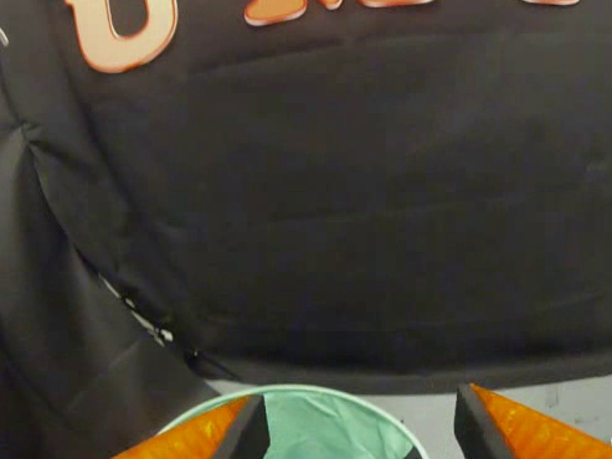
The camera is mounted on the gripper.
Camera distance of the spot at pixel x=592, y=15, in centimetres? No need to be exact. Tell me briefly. The camera sees the spot at pixel x=592, y=15 at a depth of 55 centimetres.
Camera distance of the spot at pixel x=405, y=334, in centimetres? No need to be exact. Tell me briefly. The camera sees the spot at pixel x=405, y=334 at a depth of 102 centimetres.
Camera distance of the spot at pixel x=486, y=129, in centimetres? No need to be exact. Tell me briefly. The camera sees the spot at pixel x=486, y=129 at a depth of 73 centimetres.
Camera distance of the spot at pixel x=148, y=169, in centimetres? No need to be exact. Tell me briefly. The camera sees the spot at pixel x=148, y=169 at a depth of 90 centimetres.
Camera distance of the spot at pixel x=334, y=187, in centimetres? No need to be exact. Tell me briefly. The camera sees the spot at pixel x=334, y=187 at a depth of 85 centimetres.
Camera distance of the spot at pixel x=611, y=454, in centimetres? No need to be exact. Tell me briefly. The camera sees the spot at pixel x=611, y=454 at a depth of 7 centimetres.
